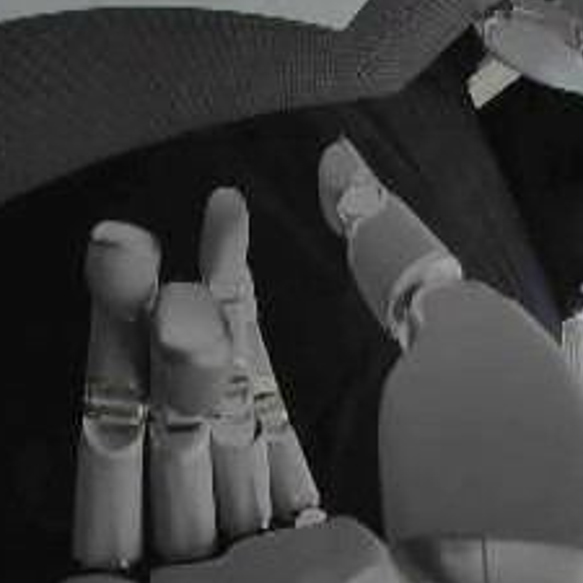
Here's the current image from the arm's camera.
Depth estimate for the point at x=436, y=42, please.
576 mm
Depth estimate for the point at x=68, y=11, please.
142 mm
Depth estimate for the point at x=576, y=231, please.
2714 mm
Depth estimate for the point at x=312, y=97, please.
478 mm
